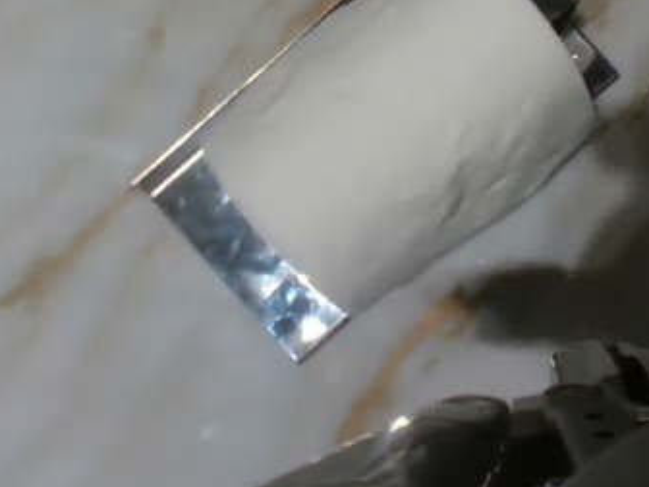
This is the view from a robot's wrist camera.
Q: I'm curious how wide the roll at (416, 116) is. Report lengths in centimetres. Digits only.
A: 10.8
